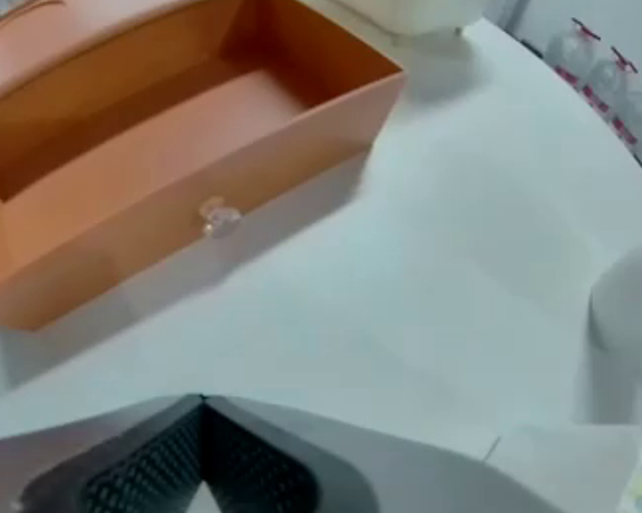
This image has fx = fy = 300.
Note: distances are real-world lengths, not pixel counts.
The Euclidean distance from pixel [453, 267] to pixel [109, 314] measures 18.5 cm.
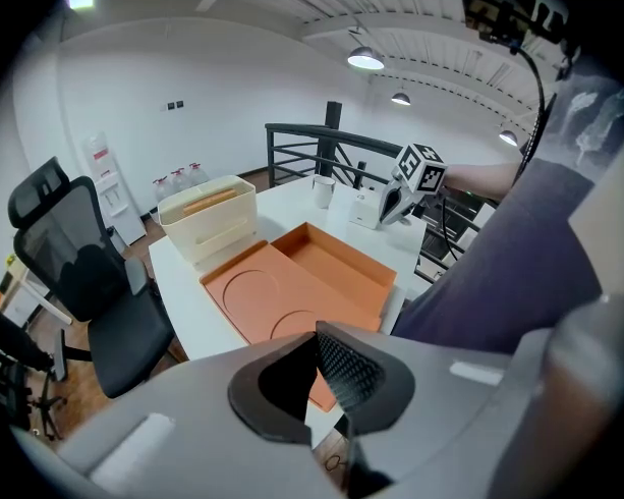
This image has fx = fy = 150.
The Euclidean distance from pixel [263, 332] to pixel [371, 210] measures 41.5 cm.
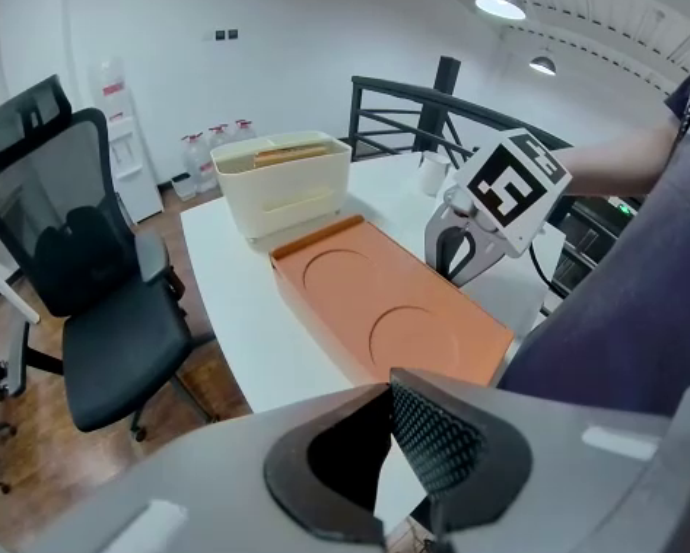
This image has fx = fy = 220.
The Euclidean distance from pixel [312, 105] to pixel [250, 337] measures 262.4 cm.
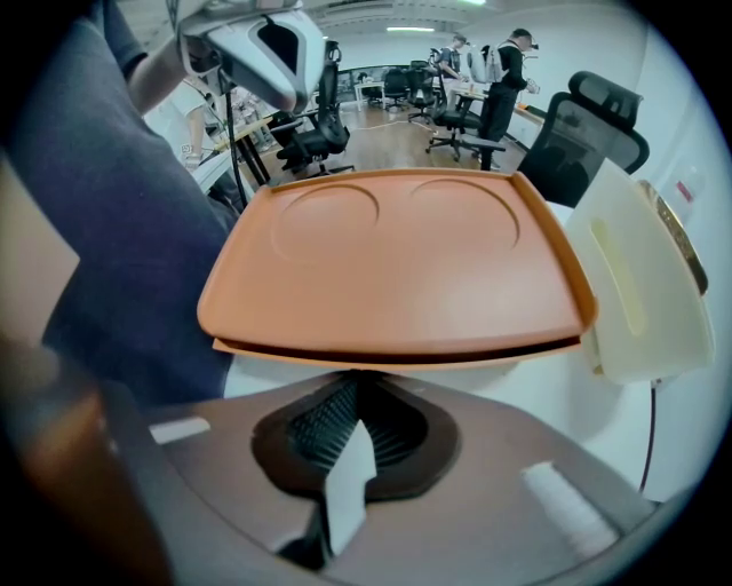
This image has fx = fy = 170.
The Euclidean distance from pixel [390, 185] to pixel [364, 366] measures 13.3 cm.
